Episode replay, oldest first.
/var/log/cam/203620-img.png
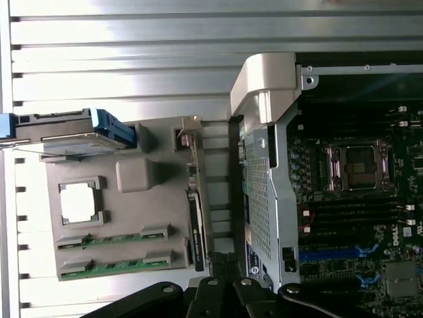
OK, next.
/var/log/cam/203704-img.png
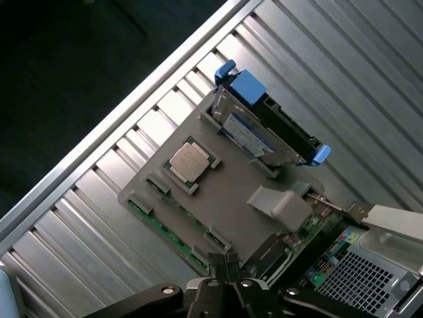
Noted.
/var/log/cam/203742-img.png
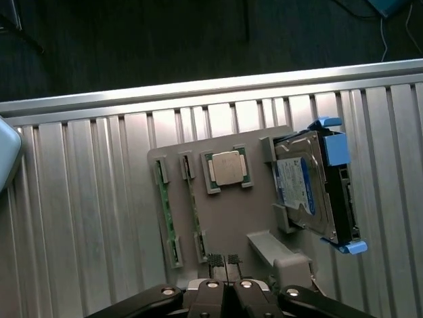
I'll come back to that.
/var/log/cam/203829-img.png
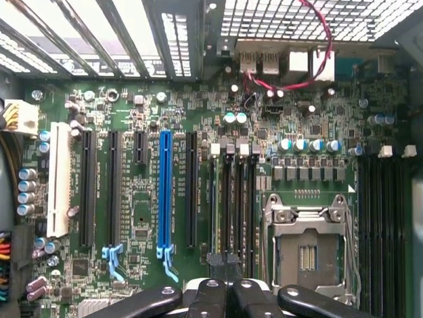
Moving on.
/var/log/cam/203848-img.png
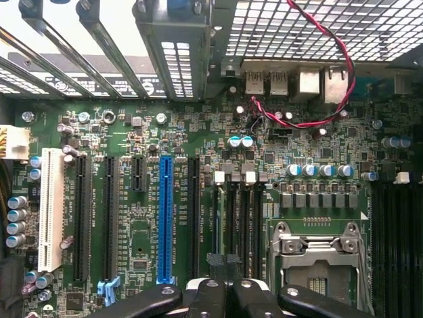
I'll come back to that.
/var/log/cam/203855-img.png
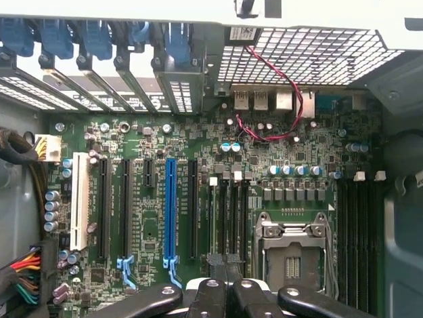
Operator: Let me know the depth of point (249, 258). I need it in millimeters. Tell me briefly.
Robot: 250 mm from the camera.
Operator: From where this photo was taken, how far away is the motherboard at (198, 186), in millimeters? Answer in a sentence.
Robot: The motherboard at (198, 186) sits about 252 mm away.
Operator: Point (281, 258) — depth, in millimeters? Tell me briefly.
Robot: 250 mm or so.
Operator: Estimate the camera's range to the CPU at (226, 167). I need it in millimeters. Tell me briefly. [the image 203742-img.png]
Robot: Close to 360 mm.
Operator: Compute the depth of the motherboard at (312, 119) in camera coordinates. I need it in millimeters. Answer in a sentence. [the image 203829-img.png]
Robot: I'd say 225 mm.
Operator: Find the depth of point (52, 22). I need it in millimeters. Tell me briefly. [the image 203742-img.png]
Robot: Somewhere near 1238 mm.
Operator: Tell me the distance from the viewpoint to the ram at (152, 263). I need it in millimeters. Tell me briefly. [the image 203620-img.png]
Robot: Around 345 mm.
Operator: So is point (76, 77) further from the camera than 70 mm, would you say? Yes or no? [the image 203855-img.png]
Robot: Yes.
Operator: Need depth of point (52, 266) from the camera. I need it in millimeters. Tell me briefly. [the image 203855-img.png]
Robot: 232 mm from the camera.
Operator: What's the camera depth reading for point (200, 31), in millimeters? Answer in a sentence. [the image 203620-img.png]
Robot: Its depth is about 389 mm.
